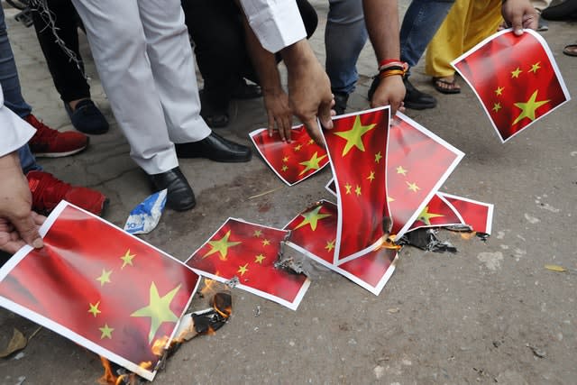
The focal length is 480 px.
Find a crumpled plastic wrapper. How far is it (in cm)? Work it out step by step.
Location: (146, 214)
Opposite edges: (130, 233), (166, 190)
Size in the image = √((166 - 130)² + (233 - 190)²) = 56 px
Physical size ≈ 16.8 cm
Distance = focal length · physical size / size in the image = 480 · 16.8 / 56 = 144.0 cm
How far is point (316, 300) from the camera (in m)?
1.195
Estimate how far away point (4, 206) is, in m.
0.946
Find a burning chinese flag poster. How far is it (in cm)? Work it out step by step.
Location: (359, 180)
Opposite edges: (357, 256), (361, 112)
Size in the image = √((361 - 357)² + (256 - 112)²) = 144 px
Physical size ≈ 36.4 cm
Distance = focal length · physical size / size in the image = 480 · 36.4 / 144 = 121.3 cm
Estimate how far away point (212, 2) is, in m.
1.709
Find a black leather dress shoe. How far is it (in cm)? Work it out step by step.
Location: (215, 150)
Opposite edges: (175, 146), (251, 152)
Size in the image = √((251 - 175)² + (152 - 146)²) = 76 px
Physical size ≈ 27.5 cm
Distance = focal length · physical size / size in the image = 480 · 27.5 / 76 = 173.7 cm
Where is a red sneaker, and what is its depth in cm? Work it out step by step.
Location: (61, 191)
Opposite edges: (28, 185), (105, 204)
Size in the image = √((105 - 28)² + (204 - 185)²) = 79 px
Physical size ≈ 23.5 cm
Distance = focal length · physical size / size in the image = 480 · 23.5 / 79 = 142.8 cm
